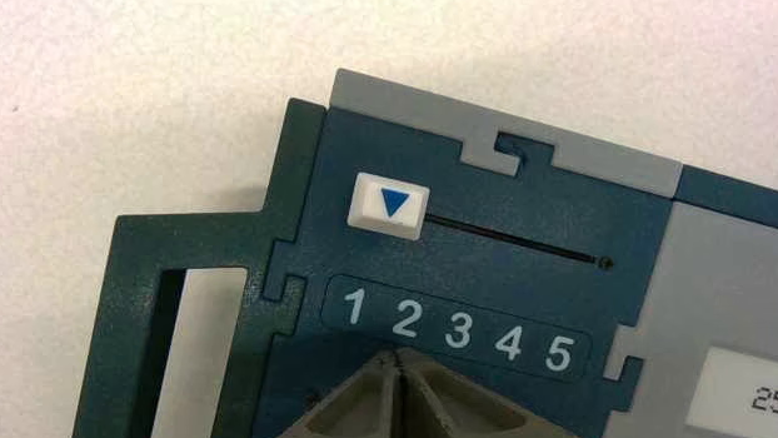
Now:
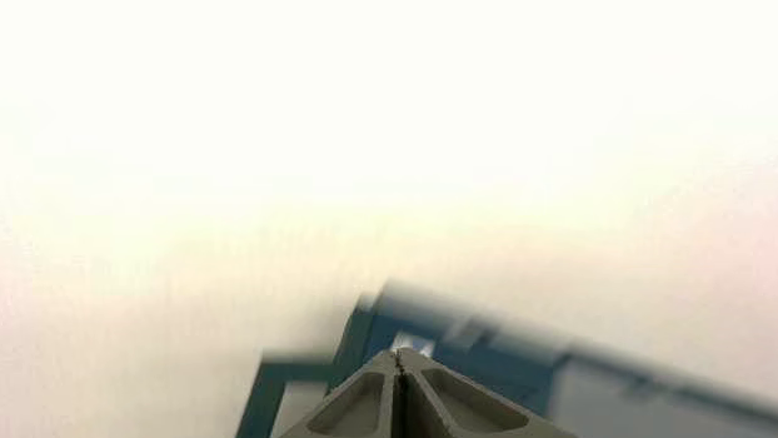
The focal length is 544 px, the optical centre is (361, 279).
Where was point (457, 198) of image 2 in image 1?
out of view
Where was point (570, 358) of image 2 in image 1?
[686, 193]
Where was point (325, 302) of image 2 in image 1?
[266, 114]
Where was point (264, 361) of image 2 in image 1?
[118, 226]
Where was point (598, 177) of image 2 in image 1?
out of view
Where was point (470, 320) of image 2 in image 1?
[502, 131]
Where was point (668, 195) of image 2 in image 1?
out of view
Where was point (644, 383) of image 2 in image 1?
out of view
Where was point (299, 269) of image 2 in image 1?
[219, 61]
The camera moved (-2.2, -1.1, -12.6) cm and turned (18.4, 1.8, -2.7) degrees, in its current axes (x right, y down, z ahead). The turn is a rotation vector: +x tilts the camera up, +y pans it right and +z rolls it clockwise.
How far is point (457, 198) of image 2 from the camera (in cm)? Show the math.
Same point in image 1: out of view, so can't triangulate
Estimated depth ~ 38.7 cm
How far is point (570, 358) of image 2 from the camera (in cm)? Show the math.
Same point in image 1: (686, 193)
Lens distortion: small
Corrected for the turn = (686, 193) rotated by (-18.4, -1.8, 2.7) degrees = (664, 384)
Parallax in x = 664 - 570 = 94 px
Pixels from centre = 664 - 361 = 303 px
Depth = (focal length * move right - pixels from centre * move ahead) / parallax = (544 * (-2.2) - 303 * (-12.6)) / 94 = (-1196.8 - (-3817.8)) / 94 = 2621 / 94 = 27.9 cm
